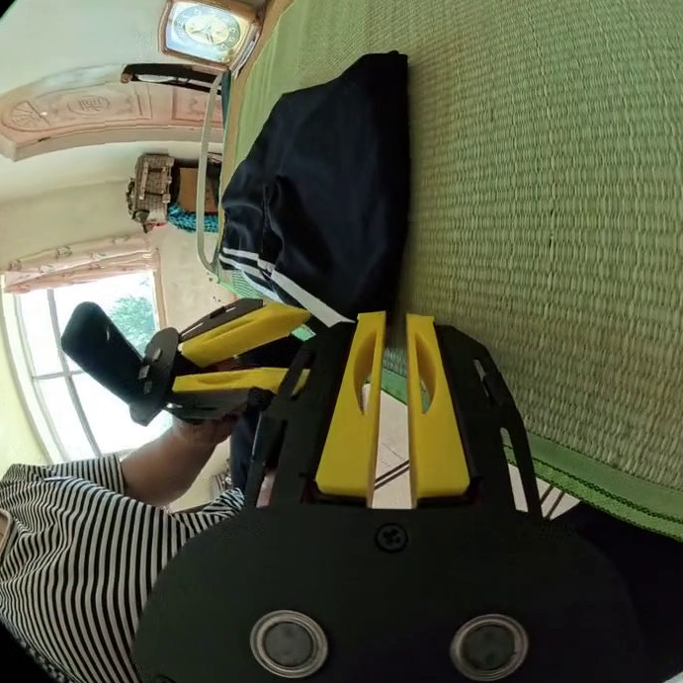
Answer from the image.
How far is the spot at pixel x=178, y=215 from me, looking through this camera? Tell me briefly.
=> That's 2.02 m.
How far away from the viewer does the spot at pixel x=336, y=417 sit? Tell me briefly.
=> It's 0.08 m away.
Is it more than 0.6 m from the camera to the spot at pixel x=195, y=110?
=> Yes
Camera-to-spot at pixel x=171, y=317 range? Tell me briefly.
=> About 2.84 m from the camera.
